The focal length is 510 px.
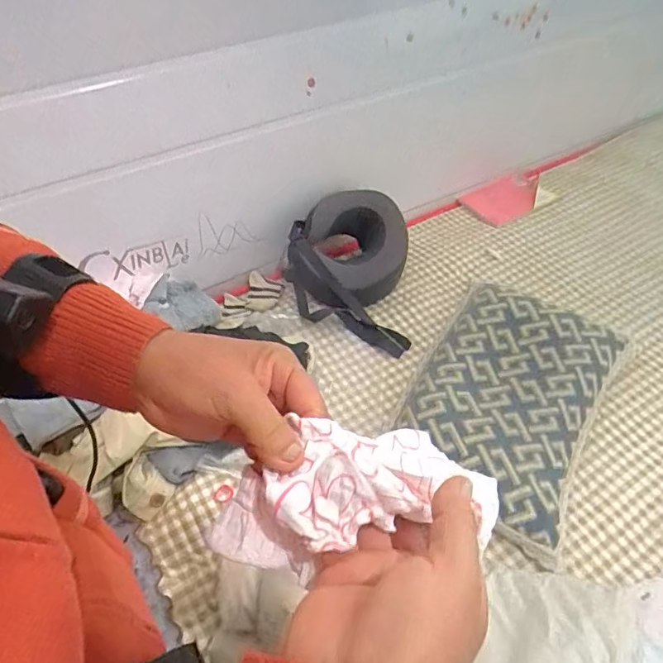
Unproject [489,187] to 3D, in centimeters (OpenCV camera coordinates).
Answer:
(42.3, -38.5, 136.5)

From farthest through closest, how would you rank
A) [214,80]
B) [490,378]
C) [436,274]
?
[436,274] → [214,80] → [490,378]

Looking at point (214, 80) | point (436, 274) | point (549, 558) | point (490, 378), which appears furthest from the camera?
point (436, 274)

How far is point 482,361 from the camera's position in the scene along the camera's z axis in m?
0.88

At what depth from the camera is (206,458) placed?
30.60 inches

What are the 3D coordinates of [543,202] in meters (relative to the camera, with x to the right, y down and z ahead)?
(0.533, -0.325, 1.287)

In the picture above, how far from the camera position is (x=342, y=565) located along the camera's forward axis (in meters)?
0.26

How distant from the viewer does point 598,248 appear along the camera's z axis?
46.08 inches

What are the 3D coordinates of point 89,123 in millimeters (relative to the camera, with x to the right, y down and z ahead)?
(-529, -455, 1119)

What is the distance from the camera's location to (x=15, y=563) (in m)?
0.20

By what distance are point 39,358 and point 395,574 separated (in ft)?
0.72

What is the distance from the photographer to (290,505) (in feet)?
0.84

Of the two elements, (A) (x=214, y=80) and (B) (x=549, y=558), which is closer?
(B) (x=549, y=558)

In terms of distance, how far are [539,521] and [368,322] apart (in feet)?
1.45

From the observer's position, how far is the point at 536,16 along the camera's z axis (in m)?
1.16

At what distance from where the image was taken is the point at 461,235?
1188 mm

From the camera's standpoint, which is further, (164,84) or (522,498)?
(164,84)

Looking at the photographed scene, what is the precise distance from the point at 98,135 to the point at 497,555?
1135 millimetres

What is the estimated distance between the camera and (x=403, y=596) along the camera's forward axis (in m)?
0.20

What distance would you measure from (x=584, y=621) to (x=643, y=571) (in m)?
0.24

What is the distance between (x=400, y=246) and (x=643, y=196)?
762 mm

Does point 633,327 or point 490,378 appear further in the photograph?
point 633,327

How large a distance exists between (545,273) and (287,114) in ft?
2.08
